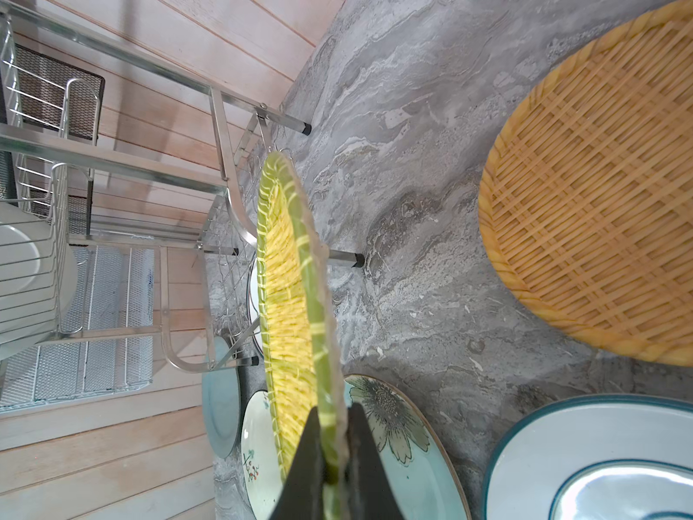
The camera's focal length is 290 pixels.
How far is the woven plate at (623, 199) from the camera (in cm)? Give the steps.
Physical span ~ 18.2 cm
Edge pixels: (624, 24), (624, 354)
Span in the image = 354 - 24 = 330 px
Depth = focal length * physical span / span in the image = 290 * 18.2 / 330 = 16.0 cm
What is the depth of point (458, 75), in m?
0.276
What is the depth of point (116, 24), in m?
0.422
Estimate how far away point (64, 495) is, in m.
0.590
